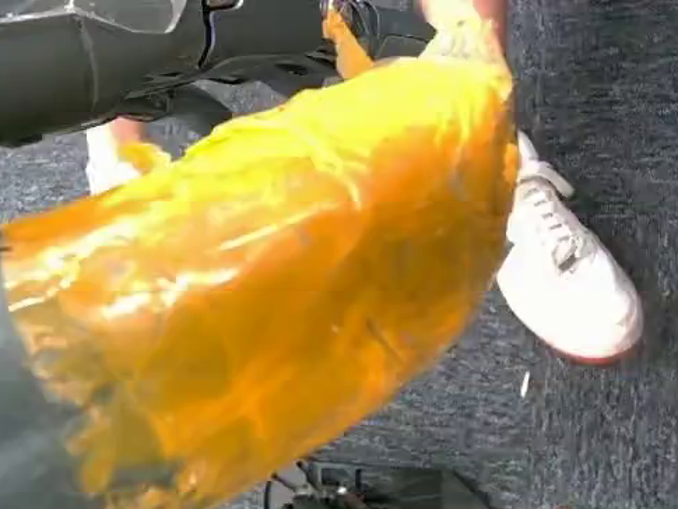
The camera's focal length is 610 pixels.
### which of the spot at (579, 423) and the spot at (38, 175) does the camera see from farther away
the spot at (38, 175)

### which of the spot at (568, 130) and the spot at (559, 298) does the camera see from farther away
the spot at (568, 130)

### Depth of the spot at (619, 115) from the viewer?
about 0.628 metres

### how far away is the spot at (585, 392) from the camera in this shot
about 0.592 metres

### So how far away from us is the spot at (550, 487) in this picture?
about 0.587 metres

